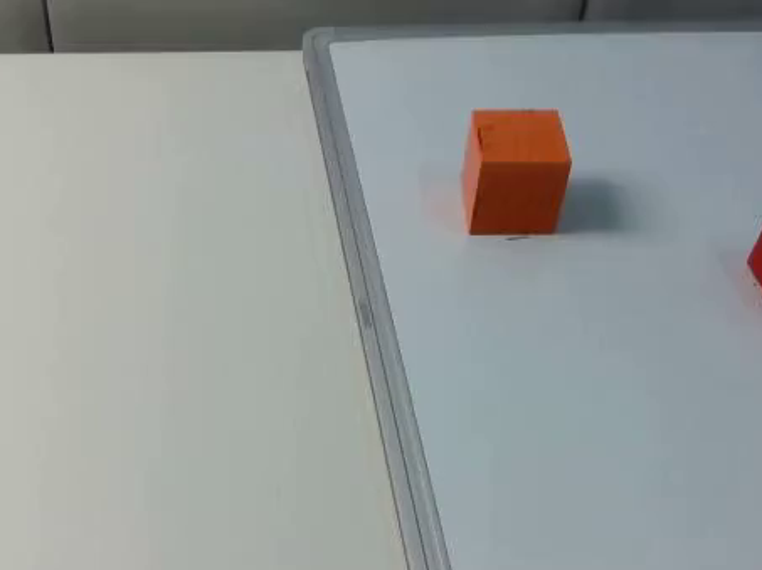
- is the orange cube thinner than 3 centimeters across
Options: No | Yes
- No
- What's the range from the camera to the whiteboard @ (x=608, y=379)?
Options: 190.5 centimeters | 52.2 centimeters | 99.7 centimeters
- 52.2 centimeters
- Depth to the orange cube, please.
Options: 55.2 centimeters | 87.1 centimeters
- 55.2 centimeters
